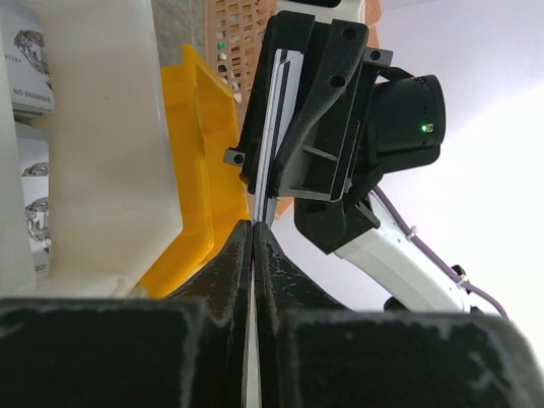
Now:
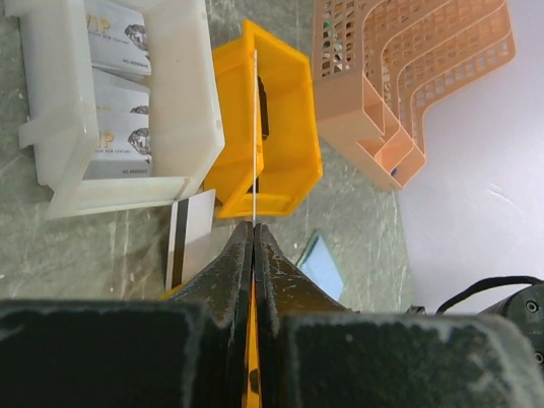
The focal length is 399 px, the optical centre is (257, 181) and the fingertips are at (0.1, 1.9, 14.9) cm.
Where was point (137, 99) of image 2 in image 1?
[33, 154]
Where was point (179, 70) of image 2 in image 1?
[109, 113]
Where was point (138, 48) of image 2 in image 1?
[35, 69]
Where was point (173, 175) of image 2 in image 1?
[94, 272]
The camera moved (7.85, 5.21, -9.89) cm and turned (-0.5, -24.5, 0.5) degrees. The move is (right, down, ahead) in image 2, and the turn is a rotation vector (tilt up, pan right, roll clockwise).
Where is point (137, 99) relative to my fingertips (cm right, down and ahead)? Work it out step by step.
In image 1: (33, 154)
Lens distortion: small
Corrected for the turn = (33, 154) rotated by (0.5, 24.5, -0.5) degrees = (223, 155)
Disparity in x = 223 - 137 = 86 px
Pixels from centre = 223 - 257 = -34 px
Depth = (focal length × move right - pixels from centre × move ahead) / disparity = (399 × 7.85 - (-34) × (-9.89)) / 86 = (3132.15 - 336.26) / 86 = 2795.89 / 86 = 32.5 cm
Right of the camera = (x - centre x) × depth / focal length = (137 - 257) × 32.5 / 399 = -9.8 cm
Down from the camera = (y - centre y) × depth / focal length = (99 - 181) × 32.5 / 399 = -6.7 cm
Offset = (right, down, depth) - fingertips = (-9.8, -6.7, 32.5) - (0.1, 1.9, 14.9) = (-9.9, -8.6, 17.6) cm
Between the fingers? no
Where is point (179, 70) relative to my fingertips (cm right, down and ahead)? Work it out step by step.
In image 1: (109, 113)
Lens distortion: small
Corrected for the turn = (109, 113) rotated by (0.5, 24.5, -0.5) degrees = (285, 114)
Disparity in x = 285 - 179 = 106 px
Pixels from centre = 285 - 257 = 28 px
Depth = (focal length × move right - pixels from centre × move ahead) / disparity = (399 × 7.85 - 28 × (-9.89)) / 106 = (3132.15 - (-276.92)) / 106 = 3409.07 / 106 = 32.2 cm
Right of the camera = (x - centre x) × depth / focal length = (179 - 257) × 32.2 / 399 = -6.3 cm
Down from the camera = (y - centre y) × depth / focal length = (70 - 181) × 32.2 / 399 = -9.0 cm
Offset = (right, down, depth) - fingertips = (-6.3, -9.0, 32.2) - (0.1, 1.9, 14.9) = (-6.4, -10.9, 17.3) cm
Between the fingers? no
